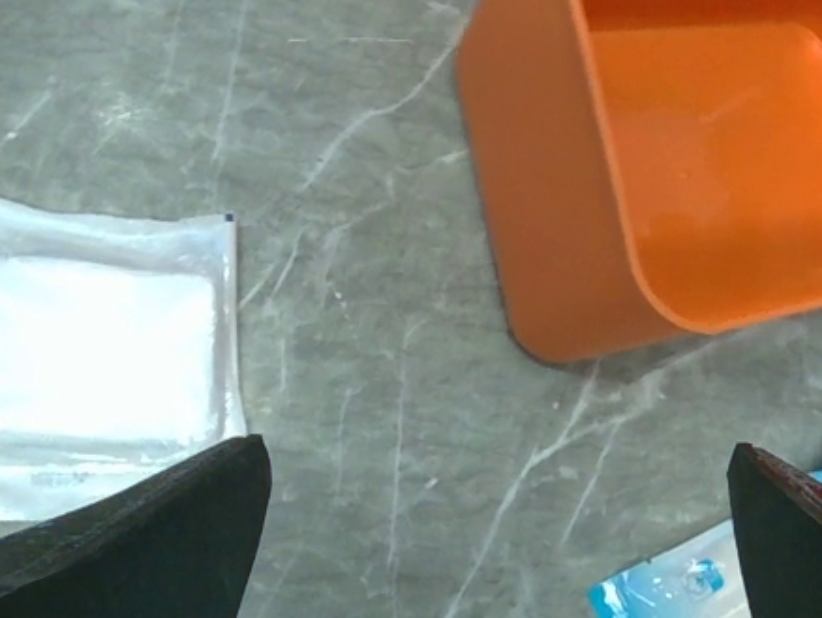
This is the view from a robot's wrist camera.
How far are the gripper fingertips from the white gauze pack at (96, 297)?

About 7.7 in

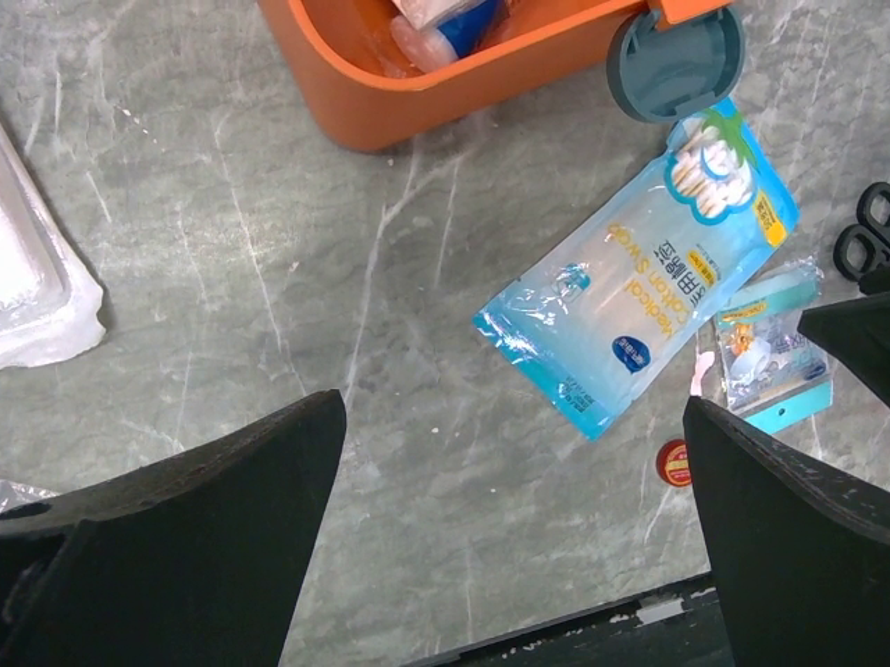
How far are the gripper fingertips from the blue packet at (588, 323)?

About 6.2 in

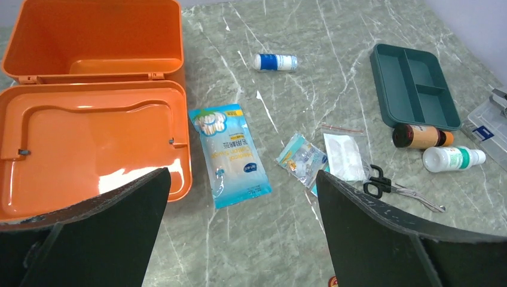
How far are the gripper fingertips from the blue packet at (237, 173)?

About 10.4 in

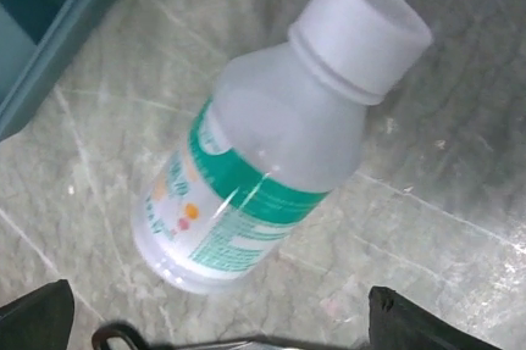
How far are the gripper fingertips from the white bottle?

About 1.7 in

